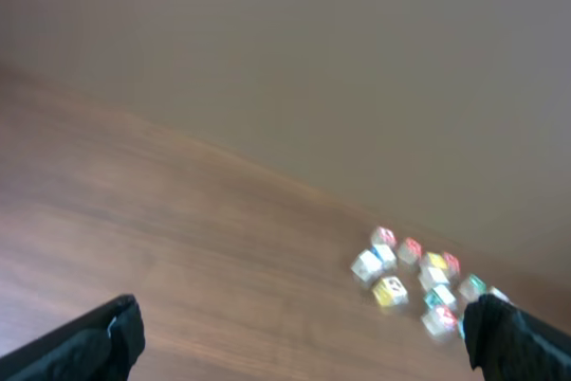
For the cube at (389, 290), is its width over 21 millimetres?
A) No
B) Yes
Answer: B
So how far away from us is the cube at (389, 290) in this picture?
A) 1698 millimetres
B) 485 millimetres
C) 907 millimetres
D) 3178 millimetres
Answer: B
